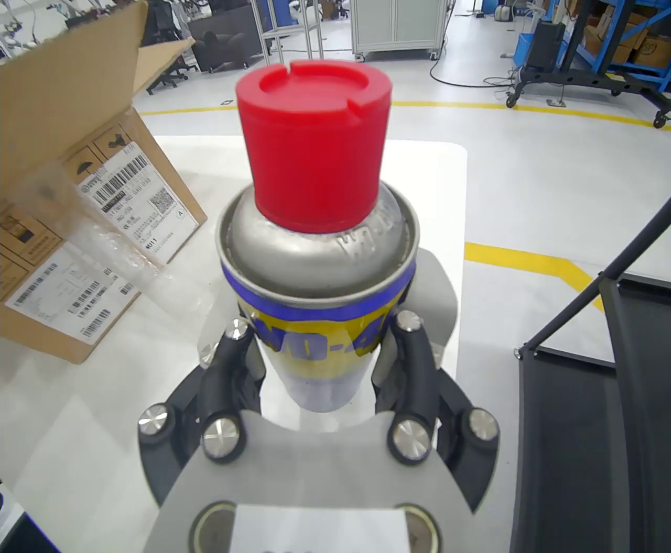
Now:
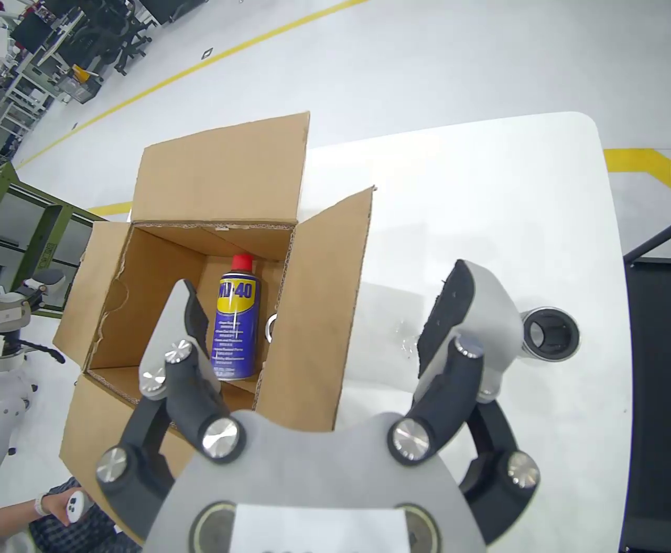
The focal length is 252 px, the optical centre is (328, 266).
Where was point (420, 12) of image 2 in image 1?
[402, 125]
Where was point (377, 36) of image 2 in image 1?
hidden
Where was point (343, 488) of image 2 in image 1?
on the gripper
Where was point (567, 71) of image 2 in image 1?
[504, 190]
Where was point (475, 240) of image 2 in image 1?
hidden
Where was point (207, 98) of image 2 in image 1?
[209, 132]
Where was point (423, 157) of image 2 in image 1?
hidden
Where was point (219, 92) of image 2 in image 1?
[222, 131]
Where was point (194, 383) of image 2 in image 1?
on the gripper
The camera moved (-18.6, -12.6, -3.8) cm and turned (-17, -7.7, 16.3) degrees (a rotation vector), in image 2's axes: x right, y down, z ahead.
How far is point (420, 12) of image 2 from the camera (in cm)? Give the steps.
Match in image 1: (402, 125)
Lens distortion: too large to triangulate
Depth by eye ≈ 140.7 cm
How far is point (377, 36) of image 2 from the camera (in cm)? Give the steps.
Match in image 1: hidden, so can't triangulate
Depth by eye ≈ 148.0 cm
